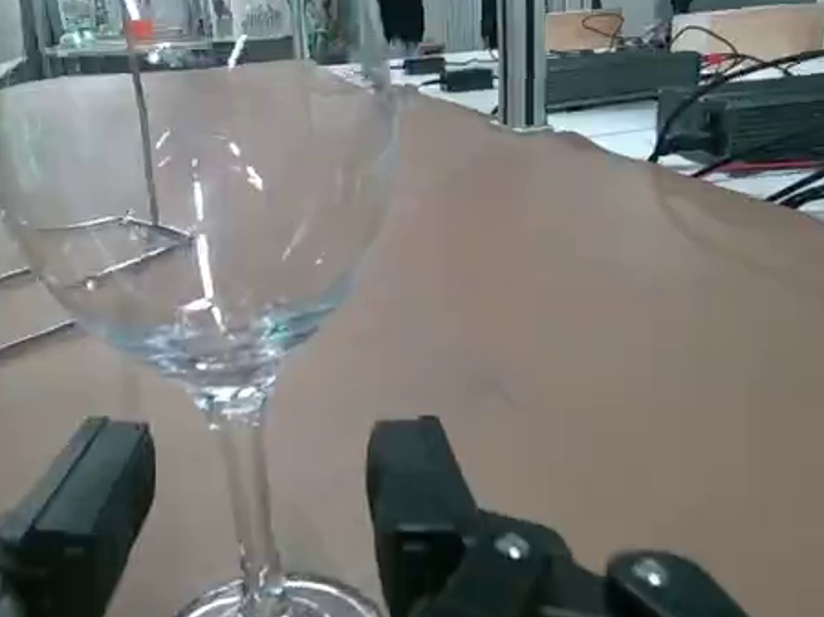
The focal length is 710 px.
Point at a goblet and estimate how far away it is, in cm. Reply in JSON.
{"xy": [189, 171], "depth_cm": 11.5}
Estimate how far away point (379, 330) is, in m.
0.374
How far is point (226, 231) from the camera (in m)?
0.118
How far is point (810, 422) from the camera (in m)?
0.267
